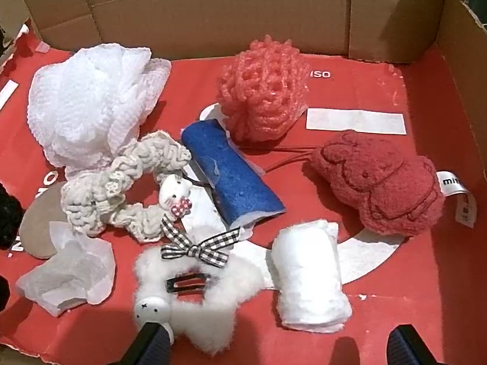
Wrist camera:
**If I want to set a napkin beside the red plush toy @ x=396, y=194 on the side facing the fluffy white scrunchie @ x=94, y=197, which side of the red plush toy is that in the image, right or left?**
left

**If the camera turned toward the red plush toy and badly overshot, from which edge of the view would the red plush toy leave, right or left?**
left

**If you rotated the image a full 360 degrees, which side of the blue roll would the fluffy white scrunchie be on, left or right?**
left

